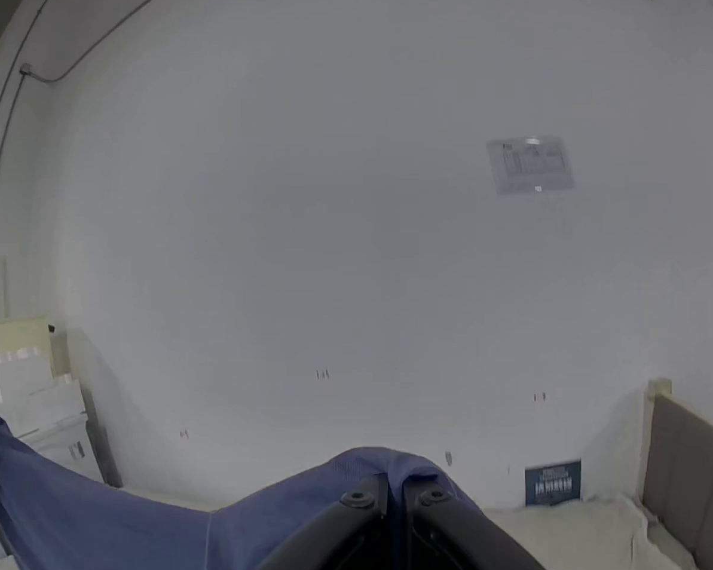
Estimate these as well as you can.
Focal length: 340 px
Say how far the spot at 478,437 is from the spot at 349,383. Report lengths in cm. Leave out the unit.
40.3

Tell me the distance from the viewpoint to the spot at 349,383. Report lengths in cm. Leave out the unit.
95.1

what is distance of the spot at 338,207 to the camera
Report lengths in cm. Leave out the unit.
97.4

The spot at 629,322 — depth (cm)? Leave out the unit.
73.0

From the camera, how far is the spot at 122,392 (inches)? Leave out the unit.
49.4

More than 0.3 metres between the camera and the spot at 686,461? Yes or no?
yes

